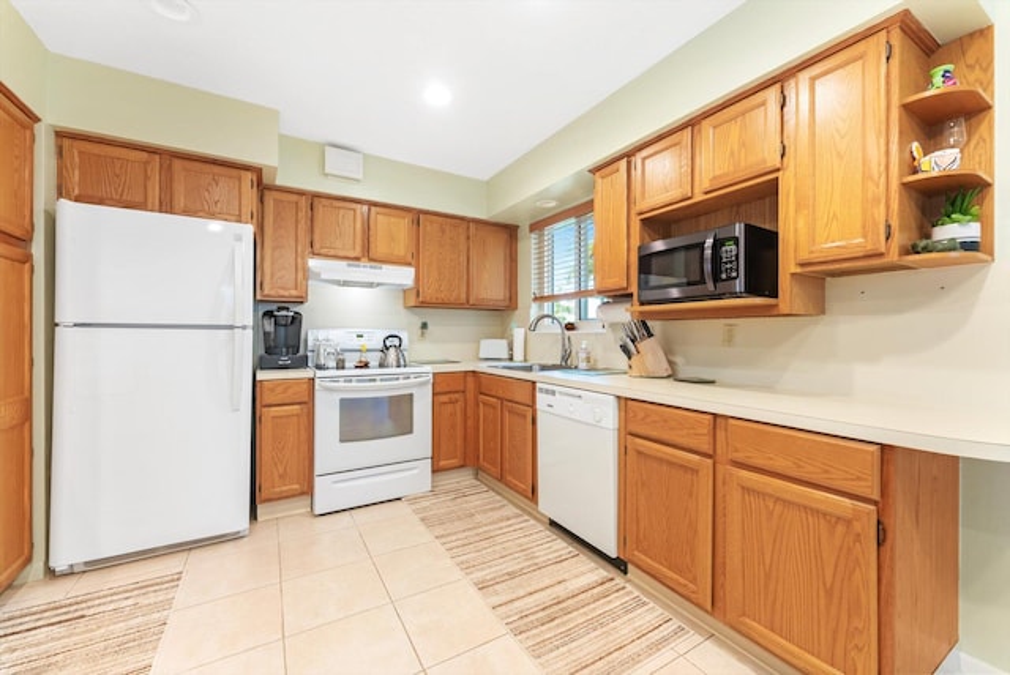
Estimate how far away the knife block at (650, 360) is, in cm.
242.8
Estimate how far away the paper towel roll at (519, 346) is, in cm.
383.8
